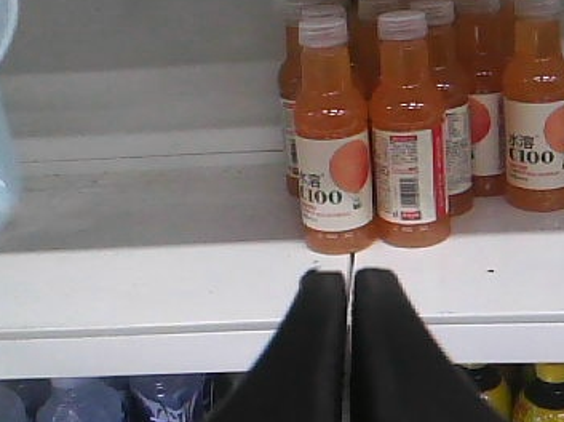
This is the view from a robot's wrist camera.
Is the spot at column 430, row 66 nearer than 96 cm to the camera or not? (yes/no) Yes.
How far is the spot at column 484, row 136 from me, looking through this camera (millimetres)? Approximately 729 mm.
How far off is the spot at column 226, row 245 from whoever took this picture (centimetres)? Approximately 72.3 cm.
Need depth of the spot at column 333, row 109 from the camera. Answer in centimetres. Approximately 64.0 cm.
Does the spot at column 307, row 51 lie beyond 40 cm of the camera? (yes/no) Yes.
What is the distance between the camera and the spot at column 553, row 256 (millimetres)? Approximately 631 mm.
